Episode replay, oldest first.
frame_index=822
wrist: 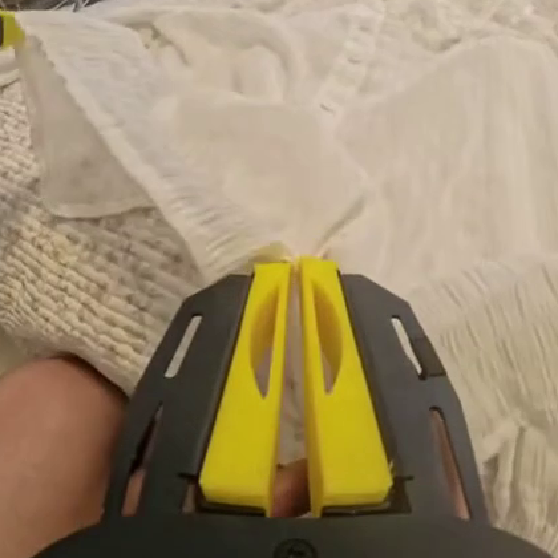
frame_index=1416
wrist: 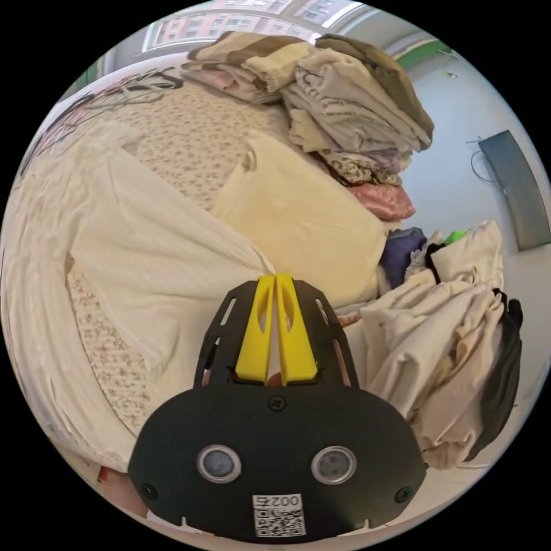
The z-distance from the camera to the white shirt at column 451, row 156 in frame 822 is 25.3cm.
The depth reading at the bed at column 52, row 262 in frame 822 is 26.5cm.
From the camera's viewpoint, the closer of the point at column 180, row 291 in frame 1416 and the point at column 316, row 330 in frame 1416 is the point at column 316, row 330 in frame 1416.
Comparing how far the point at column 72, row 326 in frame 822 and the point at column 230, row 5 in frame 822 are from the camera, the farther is the point at column 230, row 5 in frame 822.
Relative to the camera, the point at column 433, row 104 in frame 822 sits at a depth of 28.5cm.
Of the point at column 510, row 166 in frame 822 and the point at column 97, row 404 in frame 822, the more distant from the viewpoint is the point at column 97, row 404 in frame 822.
